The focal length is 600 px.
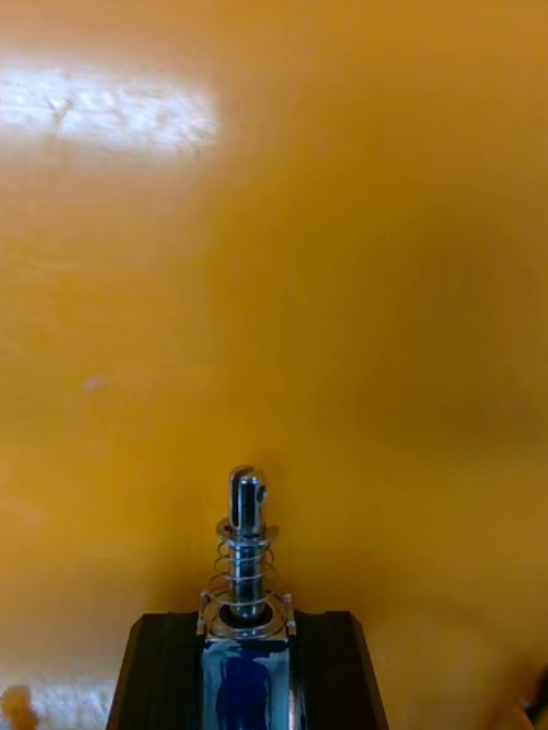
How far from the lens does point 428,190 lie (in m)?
0.094

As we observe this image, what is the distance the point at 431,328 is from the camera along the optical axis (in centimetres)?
9.9

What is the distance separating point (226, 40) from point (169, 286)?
38 millimetres

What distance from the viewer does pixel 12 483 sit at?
0.102 metres

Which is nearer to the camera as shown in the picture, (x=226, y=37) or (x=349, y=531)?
(x=226, y=37)

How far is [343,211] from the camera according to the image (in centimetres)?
9.4

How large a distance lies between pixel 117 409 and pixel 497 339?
6.4 cm

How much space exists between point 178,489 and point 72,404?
0.076ft

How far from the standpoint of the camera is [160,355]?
0.321 ft

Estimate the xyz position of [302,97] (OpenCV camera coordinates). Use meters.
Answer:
(0.004, -0.040, 0.089)

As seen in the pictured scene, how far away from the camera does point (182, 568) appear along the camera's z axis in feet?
0.352

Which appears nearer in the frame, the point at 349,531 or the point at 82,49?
the point at 82,49

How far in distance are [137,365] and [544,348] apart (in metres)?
0.068

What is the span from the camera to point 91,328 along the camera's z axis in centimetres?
9.6

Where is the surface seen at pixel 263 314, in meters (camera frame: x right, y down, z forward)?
(-0.002, -0.008, 0.097)

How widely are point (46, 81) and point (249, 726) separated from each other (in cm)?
10.1

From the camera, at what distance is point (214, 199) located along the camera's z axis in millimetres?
92

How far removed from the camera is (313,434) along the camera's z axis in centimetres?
10.3

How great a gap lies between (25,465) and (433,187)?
0.268 feet

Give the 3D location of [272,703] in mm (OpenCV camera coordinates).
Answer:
(0, 51, 91)
